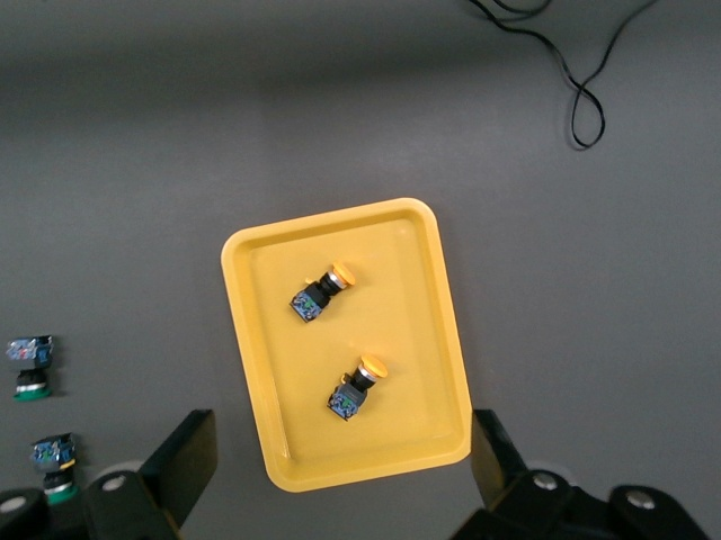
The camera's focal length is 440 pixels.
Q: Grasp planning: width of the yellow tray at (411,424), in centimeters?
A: The yellow tray at (411,424): about 26.5 centimeters.
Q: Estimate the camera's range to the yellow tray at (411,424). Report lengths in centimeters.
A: I'd say 56.6 centimeters.
